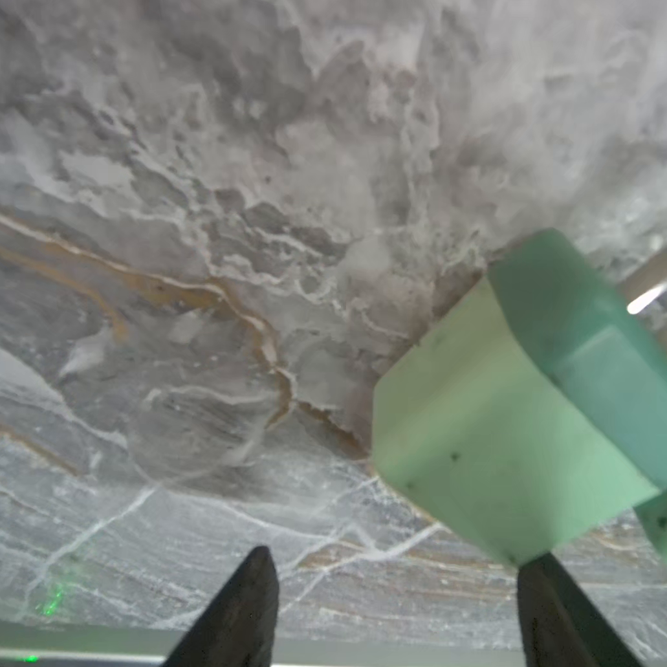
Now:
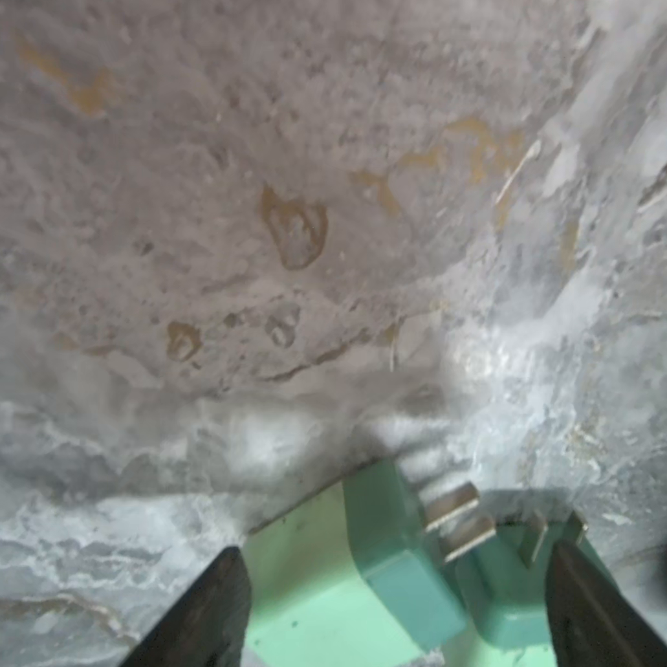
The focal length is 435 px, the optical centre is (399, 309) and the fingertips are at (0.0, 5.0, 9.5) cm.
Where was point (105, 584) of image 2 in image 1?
[266, 282]
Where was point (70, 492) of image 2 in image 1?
[243, 98]
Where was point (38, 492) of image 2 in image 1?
[201, 88]
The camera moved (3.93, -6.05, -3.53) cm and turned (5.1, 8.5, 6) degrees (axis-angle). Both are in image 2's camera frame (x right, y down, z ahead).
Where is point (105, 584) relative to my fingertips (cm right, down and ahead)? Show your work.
Same point in image 1: (266, 282)
Lens distortion: small
Corrected for the turn = (266, 282) rotated by (-5.1, -8.5, -6) degrees = (191, 339)
Disparity in y = 339 - 584 = -245 px
Pixels from centre = 339 - 309 = 30 px
Depth = (focal length · move down - pixels from centre · move ahead) / disparity = (435 · (-6.05) - 30 · (-3.53)) / (-245) = (-2631.75 - (-105.9)) / (-245) = -2525.85 / (-245) = 10.3 cm
Right of the camera ≈ -7.0 cm
Down from the camera ≈ 6.1 cm
From the fingertips = (right, down, depth) - fingertips = (-7.0, 6.1, 10.3) - (0.0, 5.0, 9.5) = (-7.0, 1.1, 0.8) cm
Between the fingers? no
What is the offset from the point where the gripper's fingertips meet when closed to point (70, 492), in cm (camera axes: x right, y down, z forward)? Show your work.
Same point in image 1: (243, 98)
Lens distortion: small
Corrected for the turn = (243, 98) rotated by (-5.1, -8.5, -6) degrees = (153, 152)
Disparity in y = 152 - 492 = -340 px
Pixels from centre = 152 - 309 = -157 px
Depth = (focal length · move down - pixels from centre · move ahead) / disparity = (435 · (-6.05) - (-157) · (-3.53)) / (-340) = (-2631.75 - 554.21) / (-340) = -3185.96 / (-340) = 9.4 cm
Right of the camera ≈ -7.1 cm
Down from the camera ≈ 3.7 cm
From the fingertips = (right, down, depth) - fingertips = (-7.1, 3.7, 9.4) - (0.0, 5.0, 9.5) = (-7.1, -1.3, -0.1) cm
Between the fingers? no
